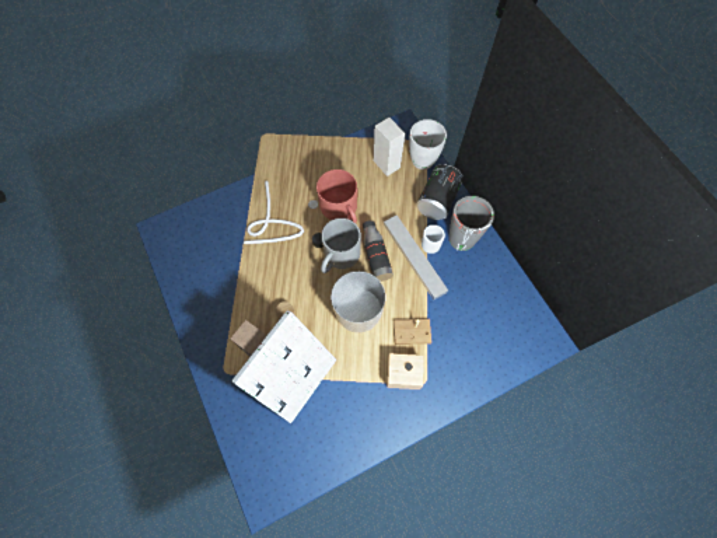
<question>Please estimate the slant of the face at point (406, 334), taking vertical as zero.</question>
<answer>89 deg</answer>
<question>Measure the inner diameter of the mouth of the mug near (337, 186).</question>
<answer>9 cm</answer>
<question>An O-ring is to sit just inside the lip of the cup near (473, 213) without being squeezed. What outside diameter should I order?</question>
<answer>7 cm</answer>
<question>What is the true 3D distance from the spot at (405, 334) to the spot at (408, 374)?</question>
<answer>10 cm</answer>
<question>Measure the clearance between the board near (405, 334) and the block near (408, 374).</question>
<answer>3 cm</answer>
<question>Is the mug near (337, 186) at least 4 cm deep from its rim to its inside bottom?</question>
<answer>yes</answer>
